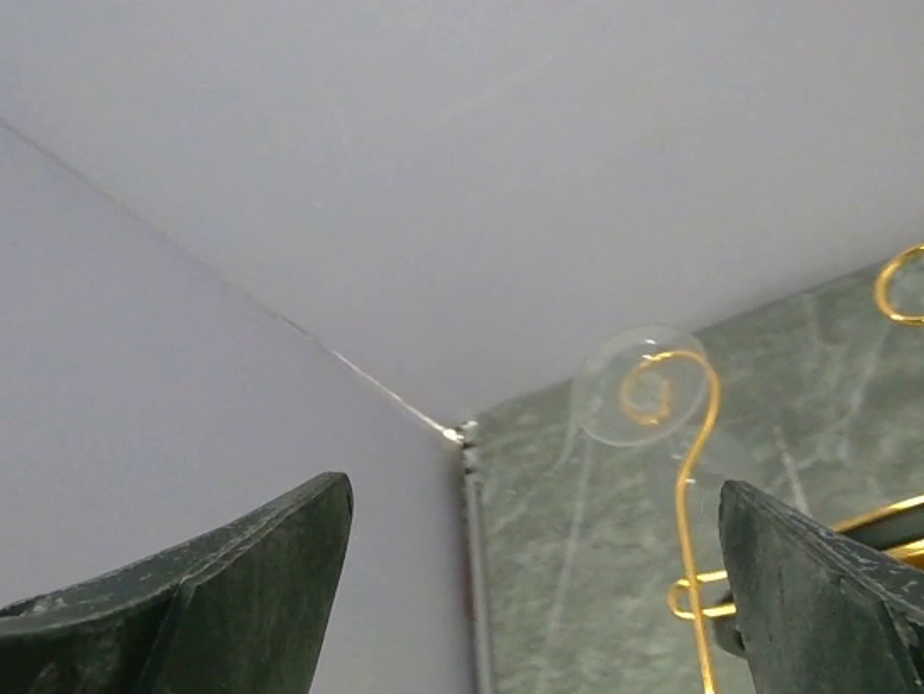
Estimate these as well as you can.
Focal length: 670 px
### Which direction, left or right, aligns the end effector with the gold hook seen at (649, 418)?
Right

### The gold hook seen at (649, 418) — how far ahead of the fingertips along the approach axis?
4.7 in

